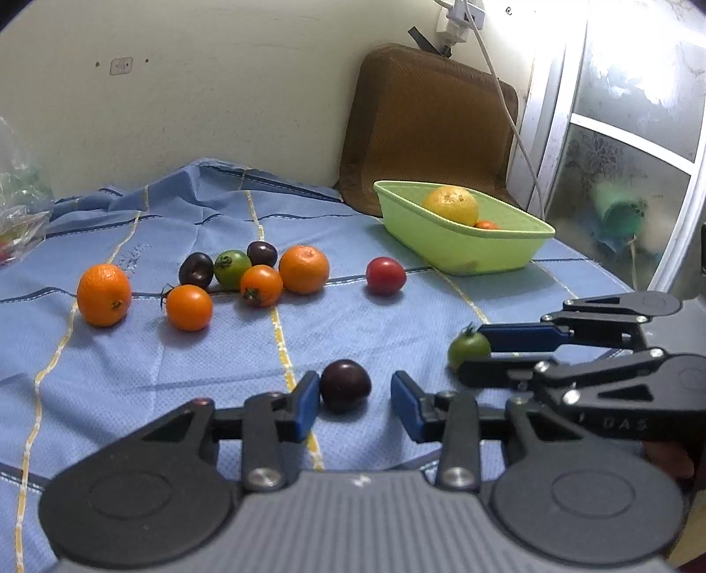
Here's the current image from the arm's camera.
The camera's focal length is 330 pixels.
Switching this landscape shot to portrait by rotating it 90 degrees to the left, is the small orange tomato @ (260, 283) above or below the red tomato @ (386, 275)?
below

Is it true or false that the small orange tomato @ (260, 283) lies on the side of the red tomato @ (386, 275) opposite the left?
false

